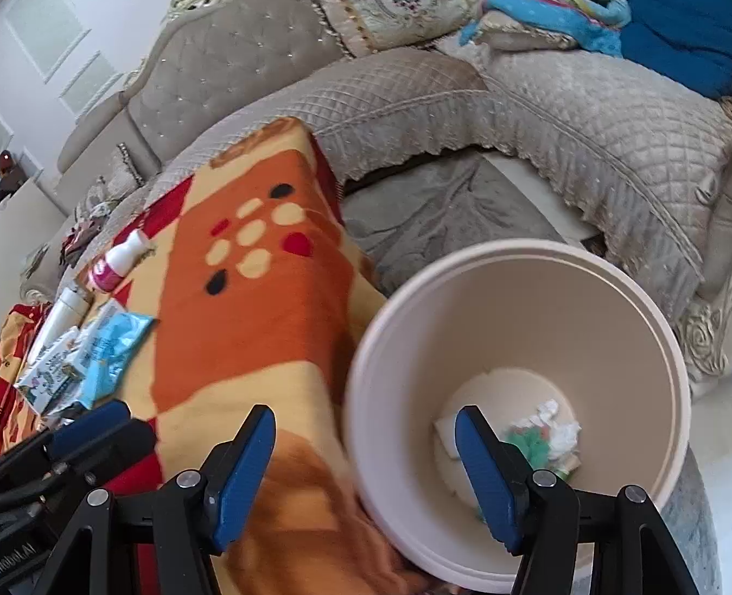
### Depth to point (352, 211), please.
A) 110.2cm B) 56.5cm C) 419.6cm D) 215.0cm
A

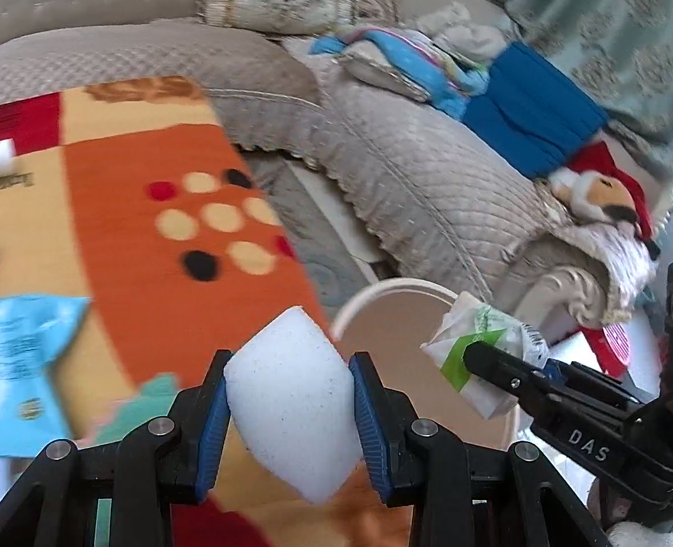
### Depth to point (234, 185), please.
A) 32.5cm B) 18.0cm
A

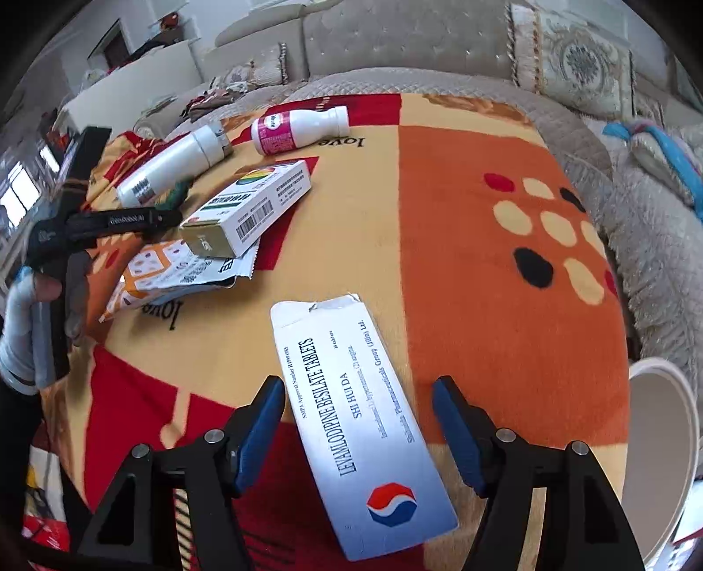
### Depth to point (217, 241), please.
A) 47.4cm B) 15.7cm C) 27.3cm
B

